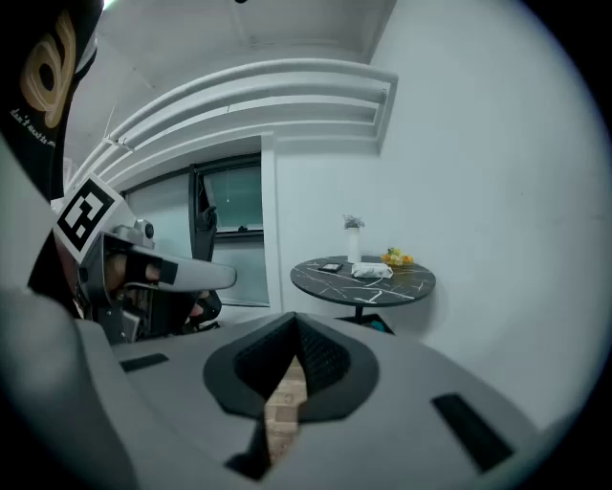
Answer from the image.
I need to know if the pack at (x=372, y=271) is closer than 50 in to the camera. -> yes
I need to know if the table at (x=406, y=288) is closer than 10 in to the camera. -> no
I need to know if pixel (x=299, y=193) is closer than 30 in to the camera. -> no
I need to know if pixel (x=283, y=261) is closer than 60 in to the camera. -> yes
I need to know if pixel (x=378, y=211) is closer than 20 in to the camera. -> no
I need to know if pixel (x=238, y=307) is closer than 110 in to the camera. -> yes
